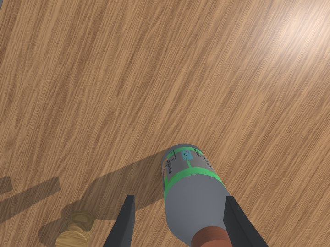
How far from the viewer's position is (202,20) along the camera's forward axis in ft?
0.840

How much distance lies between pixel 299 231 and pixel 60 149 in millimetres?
369

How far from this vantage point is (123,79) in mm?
266

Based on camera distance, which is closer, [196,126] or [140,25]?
[140,25]

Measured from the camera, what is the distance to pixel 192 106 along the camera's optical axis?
0.912ft

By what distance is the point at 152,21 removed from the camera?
0.253m

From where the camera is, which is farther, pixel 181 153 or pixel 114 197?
pixel 114 197

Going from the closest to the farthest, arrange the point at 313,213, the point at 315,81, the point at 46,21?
the point at 46,21, the point at 315,81, the point at 313,213

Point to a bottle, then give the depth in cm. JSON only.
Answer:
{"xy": [194, 198], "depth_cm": 17.3}

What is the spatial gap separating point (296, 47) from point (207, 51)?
0.113 m

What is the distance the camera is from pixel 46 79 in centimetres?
26.1

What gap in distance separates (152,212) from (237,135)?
162 millimetres

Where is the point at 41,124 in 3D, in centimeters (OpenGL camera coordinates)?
(-15.6, -0.1, -27.3)

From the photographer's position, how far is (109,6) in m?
0.248

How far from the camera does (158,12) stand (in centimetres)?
25.2

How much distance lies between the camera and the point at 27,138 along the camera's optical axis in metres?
0.275

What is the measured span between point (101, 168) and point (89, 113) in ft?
0.252

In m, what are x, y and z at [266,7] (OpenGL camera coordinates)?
(0.122, 0.138, -0.257)
